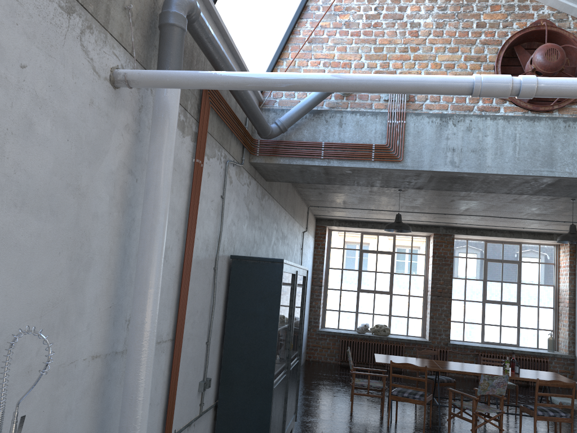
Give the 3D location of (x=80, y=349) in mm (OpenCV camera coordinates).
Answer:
(-1075, 690, 2587)

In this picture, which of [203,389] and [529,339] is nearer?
[203,389]

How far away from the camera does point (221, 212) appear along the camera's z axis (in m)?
4.90

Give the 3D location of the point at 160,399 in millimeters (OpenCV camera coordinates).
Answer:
(-942, 1350, 3688)

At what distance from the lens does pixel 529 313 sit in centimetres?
1369

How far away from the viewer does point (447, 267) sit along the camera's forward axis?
13417 millimetres

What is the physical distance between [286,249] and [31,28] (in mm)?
7241

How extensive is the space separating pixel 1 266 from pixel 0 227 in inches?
6.2

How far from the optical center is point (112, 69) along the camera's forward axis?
2724mm

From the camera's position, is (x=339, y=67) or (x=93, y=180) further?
(x=339, y=67)

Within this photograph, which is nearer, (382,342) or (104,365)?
(104,365)

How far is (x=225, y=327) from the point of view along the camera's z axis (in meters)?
5.14

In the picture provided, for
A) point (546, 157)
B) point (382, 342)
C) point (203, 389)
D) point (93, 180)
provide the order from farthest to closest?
point (382, 342) → point (546, 157) → point (203, 389) → point (93, 180)

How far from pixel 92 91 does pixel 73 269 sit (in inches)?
35.7

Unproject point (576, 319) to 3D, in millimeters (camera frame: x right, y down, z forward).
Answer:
(7320, 2631, 12716)

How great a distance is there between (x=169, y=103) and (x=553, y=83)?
79.8 inches

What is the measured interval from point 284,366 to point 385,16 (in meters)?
4.33

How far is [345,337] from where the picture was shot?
1355 cm

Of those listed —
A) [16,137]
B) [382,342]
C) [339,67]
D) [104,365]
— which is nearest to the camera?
[16,137]

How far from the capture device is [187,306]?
412cm

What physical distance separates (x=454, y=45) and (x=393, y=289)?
31.0ft

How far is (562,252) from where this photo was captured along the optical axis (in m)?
13.5

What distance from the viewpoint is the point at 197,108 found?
407 cm
